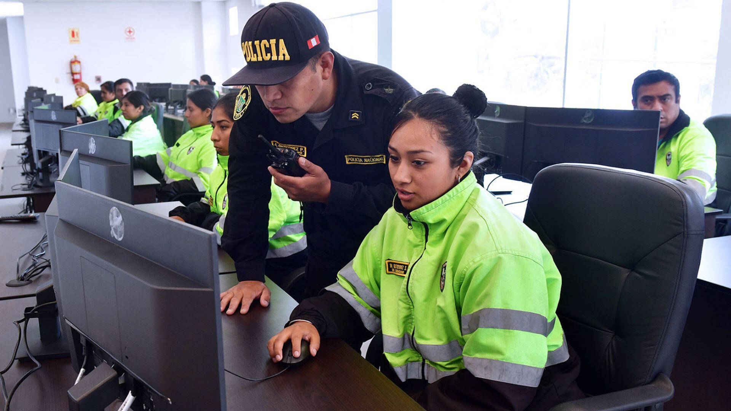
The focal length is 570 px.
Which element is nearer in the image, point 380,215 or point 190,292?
point 190,292

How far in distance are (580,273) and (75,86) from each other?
10.3m

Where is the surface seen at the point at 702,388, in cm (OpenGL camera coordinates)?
(100, -55, -170)

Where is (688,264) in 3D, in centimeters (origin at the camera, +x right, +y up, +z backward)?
(63, -11, -111)

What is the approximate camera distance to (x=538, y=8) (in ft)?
16.6

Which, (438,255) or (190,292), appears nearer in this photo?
(190,292)

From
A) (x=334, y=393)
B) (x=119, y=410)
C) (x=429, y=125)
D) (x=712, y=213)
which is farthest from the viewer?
(x=712, y=213)

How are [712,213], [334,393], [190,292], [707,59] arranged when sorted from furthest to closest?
1. [707,59]
2. [712,213]
3. [334,393]
4. [190,292]

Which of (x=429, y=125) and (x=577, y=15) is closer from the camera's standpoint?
(x=429, y=125)

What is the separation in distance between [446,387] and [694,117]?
12.6 feet

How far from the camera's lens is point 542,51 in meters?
5.12

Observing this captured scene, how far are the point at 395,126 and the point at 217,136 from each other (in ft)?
4.66

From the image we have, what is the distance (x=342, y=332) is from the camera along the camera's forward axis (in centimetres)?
122

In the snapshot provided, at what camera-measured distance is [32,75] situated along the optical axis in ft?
40.2

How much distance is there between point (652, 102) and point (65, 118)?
9.86 ft

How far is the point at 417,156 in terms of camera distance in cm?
117

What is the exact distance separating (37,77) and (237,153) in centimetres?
1298

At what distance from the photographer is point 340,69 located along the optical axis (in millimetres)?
1522

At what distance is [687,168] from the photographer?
8.85ft

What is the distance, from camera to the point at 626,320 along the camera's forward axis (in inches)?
46.3

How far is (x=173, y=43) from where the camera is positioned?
1309 cm

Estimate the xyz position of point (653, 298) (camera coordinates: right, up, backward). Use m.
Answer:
(0.57, -0.19, -1.13)

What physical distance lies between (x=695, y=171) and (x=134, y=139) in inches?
157
